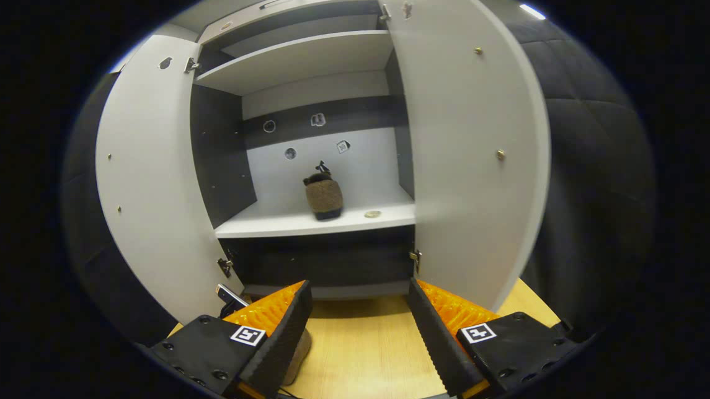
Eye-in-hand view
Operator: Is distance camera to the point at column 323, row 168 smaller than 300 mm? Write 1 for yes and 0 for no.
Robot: 0
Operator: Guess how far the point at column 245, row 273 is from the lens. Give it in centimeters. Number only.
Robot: 46.6
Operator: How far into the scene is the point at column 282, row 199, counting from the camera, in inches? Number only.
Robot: 24.7
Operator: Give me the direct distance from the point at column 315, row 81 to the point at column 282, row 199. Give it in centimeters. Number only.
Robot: 45.7
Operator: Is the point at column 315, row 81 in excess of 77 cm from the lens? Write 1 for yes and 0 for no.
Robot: 0
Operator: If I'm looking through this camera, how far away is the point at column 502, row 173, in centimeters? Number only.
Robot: 11.9
